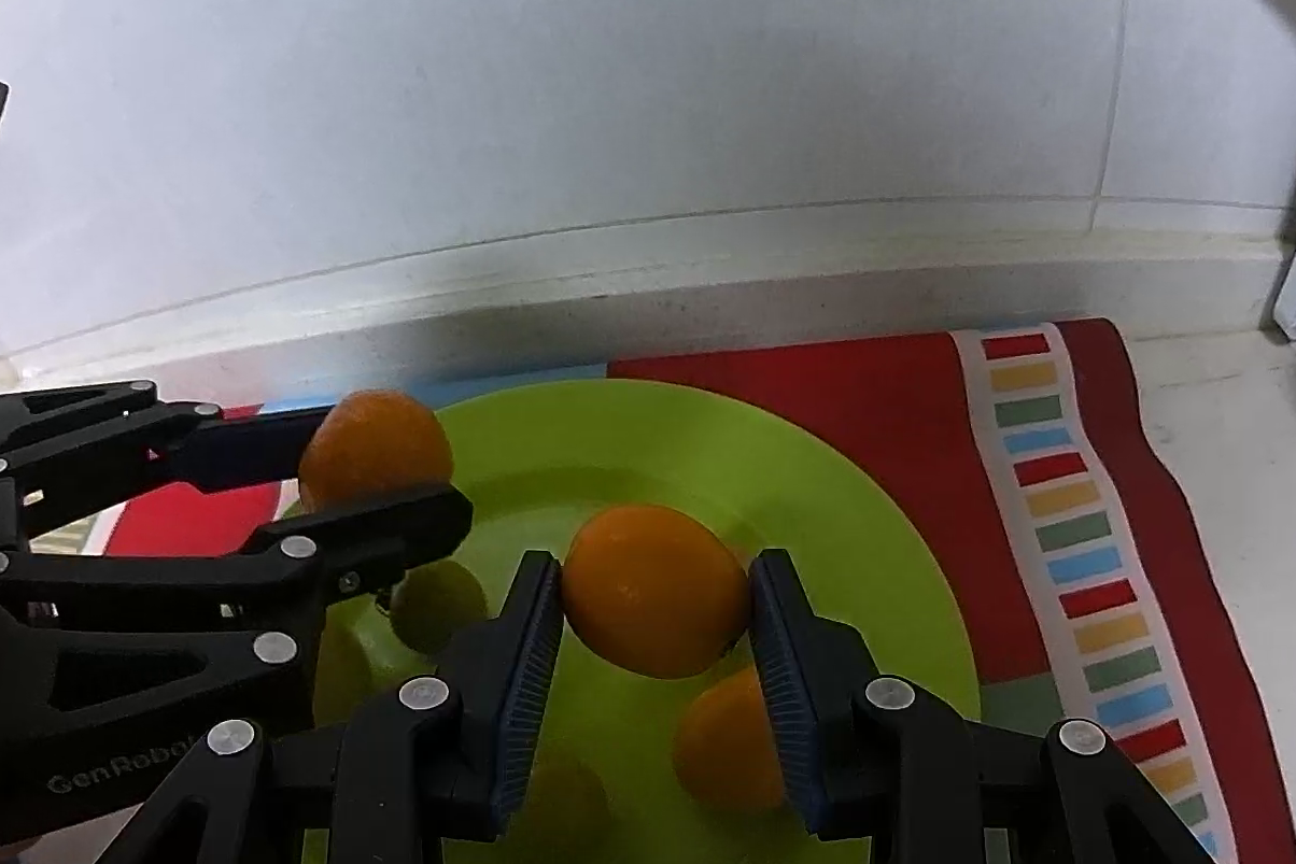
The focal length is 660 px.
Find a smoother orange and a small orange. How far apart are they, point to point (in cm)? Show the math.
Smoother orange: pixel (726, 749), depth ~ 12.3 cm
Small orange: pixel (653, 589), depth ~ 10.2 cm
Difference in the image plane ~ 4.6 cm
Depth difference = 12.3 - 10.2 = 2.1 cm
Total distance = sqrt(difference in the image plane**2 + depth difference**2) = sqrt(4.6**2 + 2.1**2) = 5.1 cm
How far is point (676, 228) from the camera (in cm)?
23.1
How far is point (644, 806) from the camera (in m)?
0.137
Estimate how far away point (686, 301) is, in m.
0.234
